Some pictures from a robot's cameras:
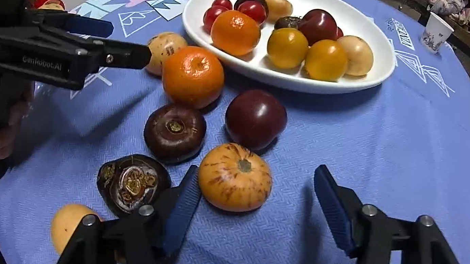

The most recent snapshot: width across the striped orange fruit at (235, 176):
1.5 inches
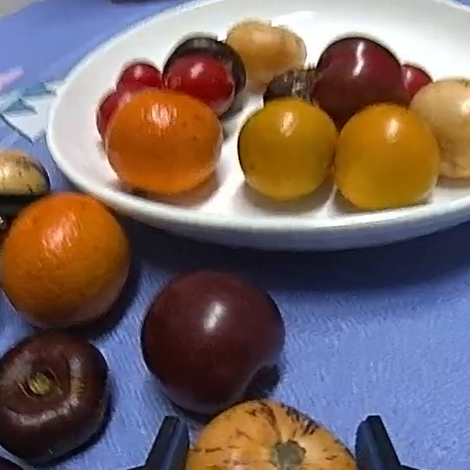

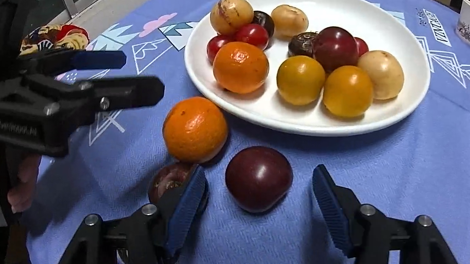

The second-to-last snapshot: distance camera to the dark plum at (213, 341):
5.1 inches
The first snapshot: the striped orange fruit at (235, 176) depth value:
3.9 inches
